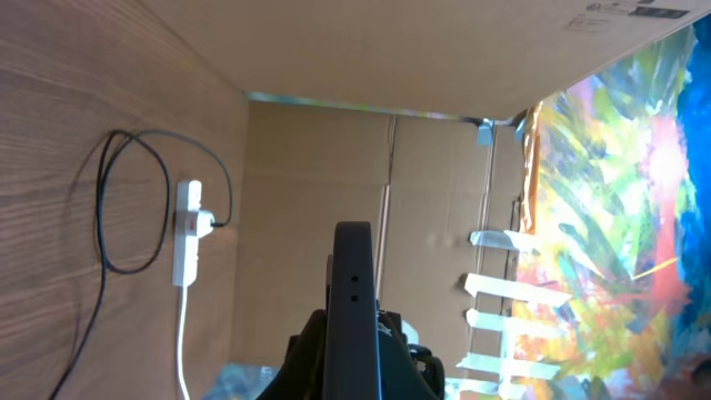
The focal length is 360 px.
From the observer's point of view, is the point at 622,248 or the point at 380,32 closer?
the point at 380,32

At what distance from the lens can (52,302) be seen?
16.13 inches

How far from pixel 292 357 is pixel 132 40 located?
598 mm

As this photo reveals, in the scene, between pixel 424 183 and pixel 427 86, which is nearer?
pixel 427 86

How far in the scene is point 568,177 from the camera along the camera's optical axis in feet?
3.583

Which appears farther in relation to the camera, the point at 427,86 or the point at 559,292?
the point at 559,292

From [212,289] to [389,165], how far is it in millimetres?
597

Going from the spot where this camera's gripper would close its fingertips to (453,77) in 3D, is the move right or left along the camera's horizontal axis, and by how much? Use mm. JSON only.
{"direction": "right", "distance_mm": 204}

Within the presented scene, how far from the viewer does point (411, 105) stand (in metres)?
1.001

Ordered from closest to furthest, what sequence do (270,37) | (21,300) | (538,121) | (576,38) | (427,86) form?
(21,300), (576,38), (270,37), (427,86), (538,121)

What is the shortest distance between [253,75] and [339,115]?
302 millimetres

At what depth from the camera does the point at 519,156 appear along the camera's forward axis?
1087 millimetres

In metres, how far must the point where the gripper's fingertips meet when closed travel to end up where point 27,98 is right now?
0.439

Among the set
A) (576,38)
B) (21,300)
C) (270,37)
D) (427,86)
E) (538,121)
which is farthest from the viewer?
(538,121)

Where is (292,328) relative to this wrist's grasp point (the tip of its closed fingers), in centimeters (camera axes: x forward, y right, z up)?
(101.5, -19.5, -36.0)

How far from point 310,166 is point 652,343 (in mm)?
1211

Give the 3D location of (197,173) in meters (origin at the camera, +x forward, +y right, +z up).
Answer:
(0.769, -0.340, 0.057)

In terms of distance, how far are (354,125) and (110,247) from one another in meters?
0.731

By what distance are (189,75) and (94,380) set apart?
52.9cm

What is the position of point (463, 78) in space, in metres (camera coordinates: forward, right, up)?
(0.755, 0.225, 0.257)

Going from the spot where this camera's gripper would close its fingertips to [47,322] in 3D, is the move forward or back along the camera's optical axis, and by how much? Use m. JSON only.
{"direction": "forward", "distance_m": 0.310}

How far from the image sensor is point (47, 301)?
15.85 inches

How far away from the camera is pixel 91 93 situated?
442mm

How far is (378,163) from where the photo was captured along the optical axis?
1.085 meters

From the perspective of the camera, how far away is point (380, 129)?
1081 millimetres

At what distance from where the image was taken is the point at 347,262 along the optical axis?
3.78 inches

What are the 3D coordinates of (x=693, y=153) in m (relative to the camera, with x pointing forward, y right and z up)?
(1.105, 1.043, 0.145)
